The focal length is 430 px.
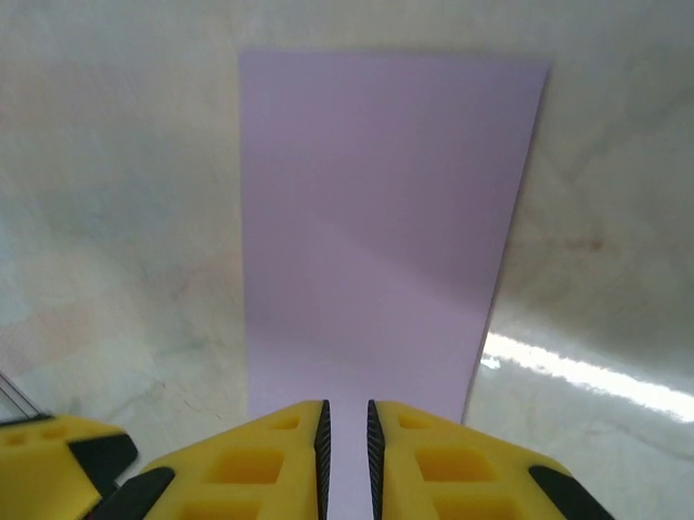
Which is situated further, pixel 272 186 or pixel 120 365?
pixel 120 365

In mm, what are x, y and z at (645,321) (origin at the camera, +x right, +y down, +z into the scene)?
(67, 13, 93)

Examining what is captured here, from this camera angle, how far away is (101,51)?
18.9 centimetres

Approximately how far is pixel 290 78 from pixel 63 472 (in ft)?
0.566

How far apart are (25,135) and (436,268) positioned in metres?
0.282

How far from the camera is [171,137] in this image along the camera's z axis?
0.579 ft

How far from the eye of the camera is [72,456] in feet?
0.549

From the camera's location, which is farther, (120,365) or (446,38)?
(120,365)

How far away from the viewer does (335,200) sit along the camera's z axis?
13.5cm

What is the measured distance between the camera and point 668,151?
3.26 inches

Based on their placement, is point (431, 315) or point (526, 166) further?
point (431, 315)

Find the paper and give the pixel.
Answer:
(380, 217)

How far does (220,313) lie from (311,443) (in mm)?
132

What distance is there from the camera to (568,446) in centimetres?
11.3

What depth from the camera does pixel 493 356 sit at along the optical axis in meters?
0.118

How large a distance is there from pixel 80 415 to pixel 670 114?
442 millimetres

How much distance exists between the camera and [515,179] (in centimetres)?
10.1

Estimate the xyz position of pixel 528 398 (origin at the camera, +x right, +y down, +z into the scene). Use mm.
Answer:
(51, 37, 115)
